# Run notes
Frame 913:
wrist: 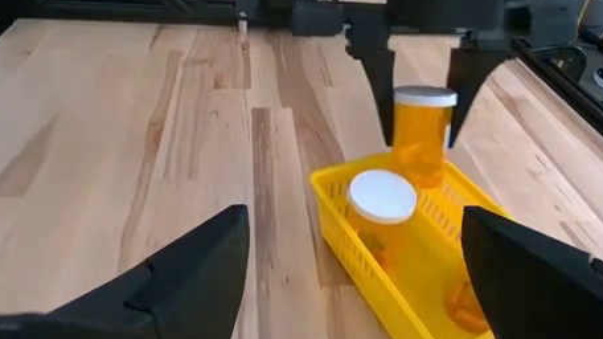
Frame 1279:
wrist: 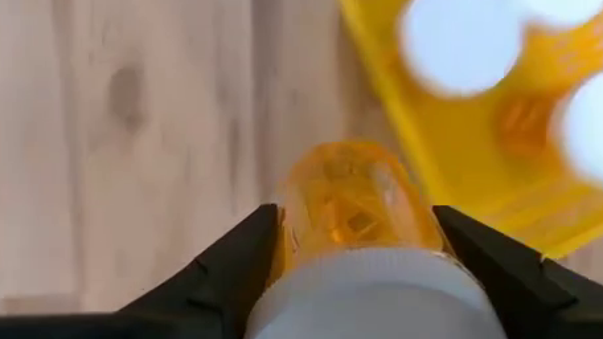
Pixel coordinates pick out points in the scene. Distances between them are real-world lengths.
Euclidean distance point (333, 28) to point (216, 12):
2.4 inches
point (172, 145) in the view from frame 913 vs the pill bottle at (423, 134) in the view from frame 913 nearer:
the pill bottle at (423, 134) in the view from frame 913
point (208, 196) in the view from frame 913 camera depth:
14.4 inches
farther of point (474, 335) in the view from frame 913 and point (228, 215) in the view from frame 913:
point (474, 335) in the view from frame 913
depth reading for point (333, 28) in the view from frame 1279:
8.6 inches
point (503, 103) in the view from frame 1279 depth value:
8.8 inches
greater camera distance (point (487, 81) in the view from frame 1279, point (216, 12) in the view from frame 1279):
point (216, 12) in the view from frame 1279
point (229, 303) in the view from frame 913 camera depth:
3.6 inches
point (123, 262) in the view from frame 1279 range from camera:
8.9 inches
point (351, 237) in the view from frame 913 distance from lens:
10.9 inches
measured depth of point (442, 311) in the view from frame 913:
11.7 inches
